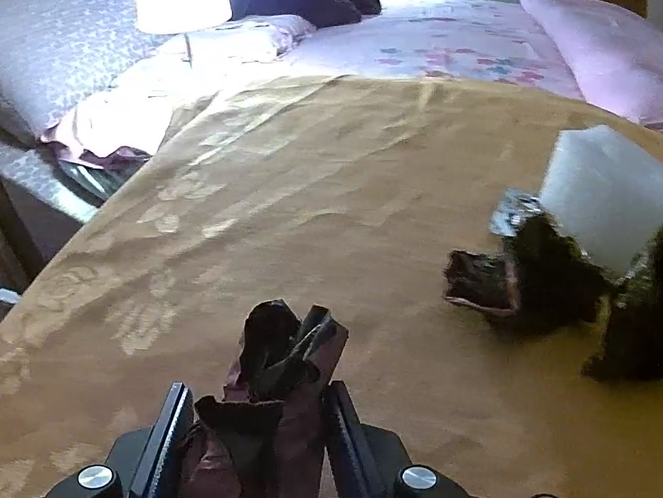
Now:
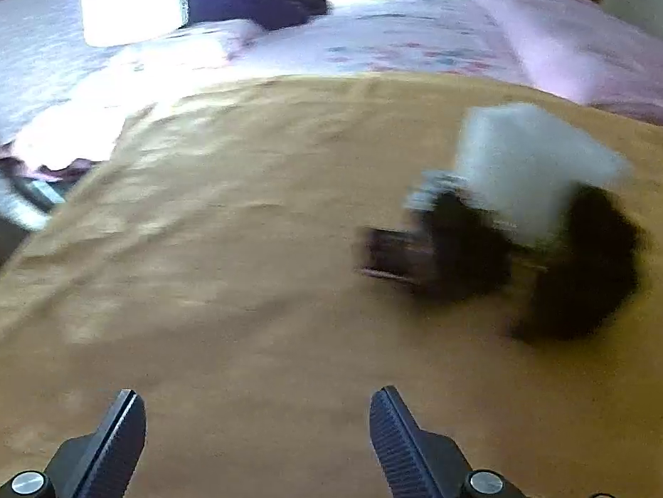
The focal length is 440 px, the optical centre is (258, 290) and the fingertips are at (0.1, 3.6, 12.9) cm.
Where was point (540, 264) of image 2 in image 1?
[614, 298]
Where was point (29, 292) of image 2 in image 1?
[76, 292]
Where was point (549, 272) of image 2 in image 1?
[623, 307]
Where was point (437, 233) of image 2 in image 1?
[520, 260]
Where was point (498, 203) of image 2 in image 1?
[574, 229]
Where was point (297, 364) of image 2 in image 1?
[370, 391]
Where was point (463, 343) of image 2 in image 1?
[537, 378]
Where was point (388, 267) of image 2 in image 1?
[465, 292]
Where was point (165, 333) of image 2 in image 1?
[228, 350]
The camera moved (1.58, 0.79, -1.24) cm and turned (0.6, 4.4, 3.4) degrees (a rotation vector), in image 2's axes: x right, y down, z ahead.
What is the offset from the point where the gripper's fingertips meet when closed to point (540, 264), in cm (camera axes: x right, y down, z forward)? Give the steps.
In image 1: (614, 298)
Lens distortion: too large to triangulate
Depth ≈ 14.0 cm
Right of the camera ≈ 10.6 cm
Down from the camera ≈ -1.0 cm
Offset = (right, down, depth) − fingertips = (10.6, -1.0, 14.0) − (0.1, 3.6, 12.9) = (10.5, -4.6, 1.1) cm
Is that point where the fingertips would close? no
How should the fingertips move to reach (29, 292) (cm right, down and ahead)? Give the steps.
In image 1: (76, 292)
Lens distortion: large, but it has little effect on this depth
Corrected for the turn = (76, 292) rotated by (-0.6, -4.4, -3.4) degrees = (36, 309)
Disparity in y = 309 − 292 = 17 px
Pixels from centre = 309 − 290 = 19 px
Depth = (focal length × move down − pixels from centre × move ahead) / disparity = (440 × 0.79 − 19 × (-1.24)) / 17 = (347.6 − (-23.56)) / 17 = 371.16 / 17 = 21.8 cm
Right of the camera ≈ -12.5 cm
Down from the camera ≈ 0.1 cm
Offset = (right, down, depth) − fingertips = (-12.5, 0.1, 21.8) − (0.1, 3.6, 12.9) = (-12.6, -3.5, 8.9) cm
Is that point where the fingertips would close? no
